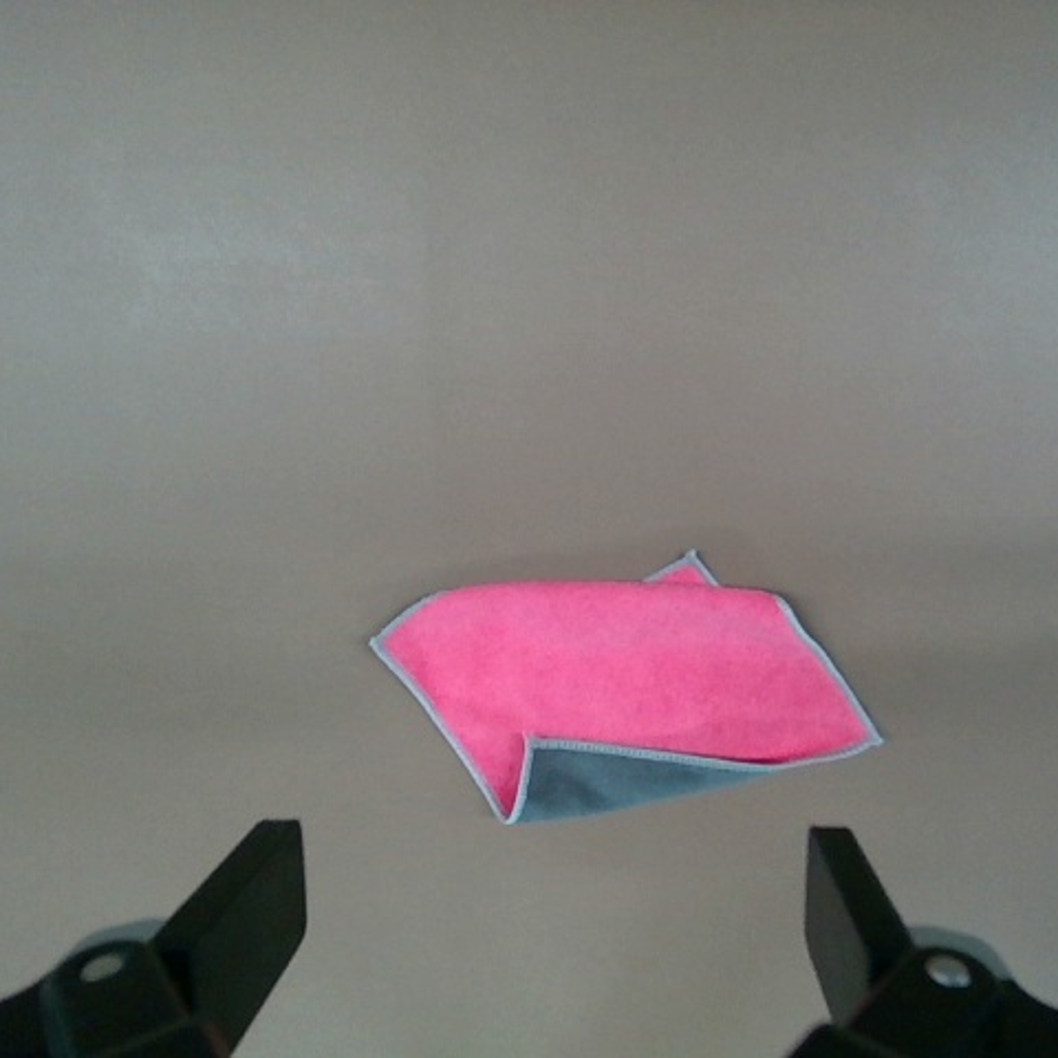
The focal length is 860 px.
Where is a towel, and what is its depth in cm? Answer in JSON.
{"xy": [583, 695], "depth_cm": 55.8}
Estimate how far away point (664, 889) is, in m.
0.588
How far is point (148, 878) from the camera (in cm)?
59.0
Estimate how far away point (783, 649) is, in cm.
54.7
